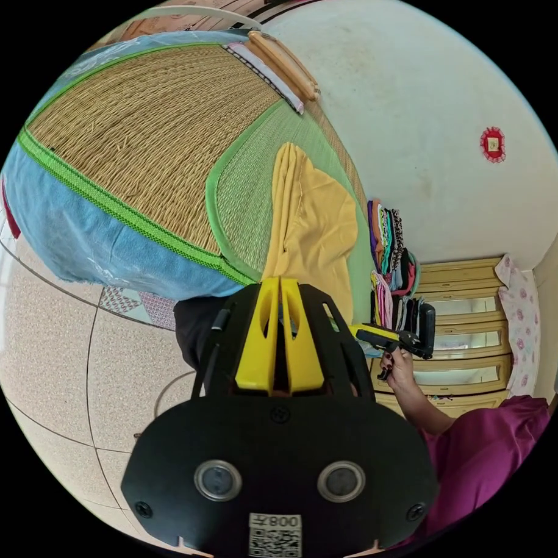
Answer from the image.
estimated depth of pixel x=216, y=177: 0.22 meters
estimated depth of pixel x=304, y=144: 0.49 meters
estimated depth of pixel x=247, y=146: 0.28 meters
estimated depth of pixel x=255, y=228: 0.28 meters
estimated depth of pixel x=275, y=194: 0.32 meters
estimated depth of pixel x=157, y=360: 0.64 meters
